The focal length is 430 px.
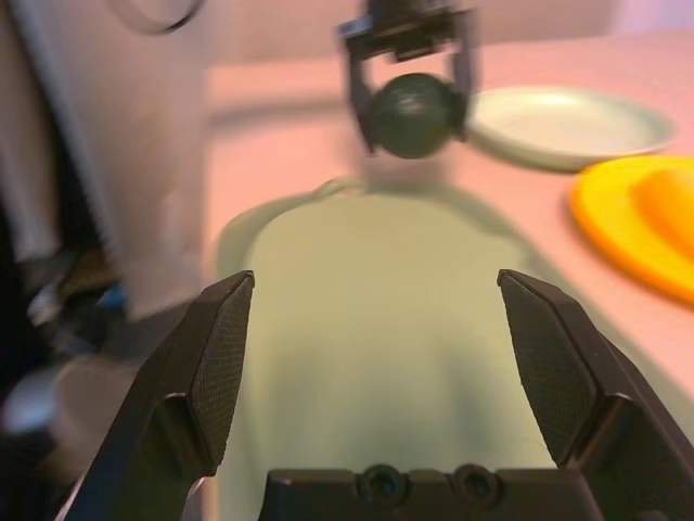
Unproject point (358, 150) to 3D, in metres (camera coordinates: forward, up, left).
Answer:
(0.410, 0.105, -0.017)

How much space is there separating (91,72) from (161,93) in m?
0.127

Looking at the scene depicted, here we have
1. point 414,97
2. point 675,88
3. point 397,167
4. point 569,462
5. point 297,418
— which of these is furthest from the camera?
point 675,88

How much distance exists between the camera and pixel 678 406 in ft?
0.634

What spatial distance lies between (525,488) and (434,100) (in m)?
0.262

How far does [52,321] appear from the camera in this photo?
3.474 feet

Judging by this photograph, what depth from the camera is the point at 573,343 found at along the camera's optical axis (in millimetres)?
88

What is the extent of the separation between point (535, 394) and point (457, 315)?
137 millimetres

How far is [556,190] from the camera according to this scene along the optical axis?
350 millimetres

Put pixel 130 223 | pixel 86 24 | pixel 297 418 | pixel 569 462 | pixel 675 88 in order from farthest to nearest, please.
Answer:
pixel 130 223 → pixel 86 24 → pixel 675 88 → pixel 297 418 → pixel 569 462

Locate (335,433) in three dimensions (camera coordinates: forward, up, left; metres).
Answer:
(0.185, -0.075, 0.002)

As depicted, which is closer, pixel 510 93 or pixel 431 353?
pixel 431 353

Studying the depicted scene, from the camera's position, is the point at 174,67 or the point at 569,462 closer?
the point at 569,462

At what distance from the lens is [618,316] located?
0.239 meters

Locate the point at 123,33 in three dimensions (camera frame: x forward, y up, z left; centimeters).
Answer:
(77.9, 41.9, 40.2)

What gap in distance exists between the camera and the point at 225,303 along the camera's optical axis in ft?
0.352

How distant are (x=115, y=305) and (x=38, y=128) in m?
0.475

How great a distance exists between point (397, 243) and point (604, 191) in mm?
170

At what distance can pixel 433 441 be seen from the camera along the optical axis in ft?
0.596

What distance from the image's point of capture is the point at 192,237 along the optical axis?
3.517ft

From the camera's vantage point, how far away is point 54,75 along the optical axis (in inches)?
31.82

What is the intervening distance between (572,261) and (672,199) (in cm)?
9.7

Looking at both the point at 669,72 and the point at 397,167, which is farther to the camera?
the point at 669,72
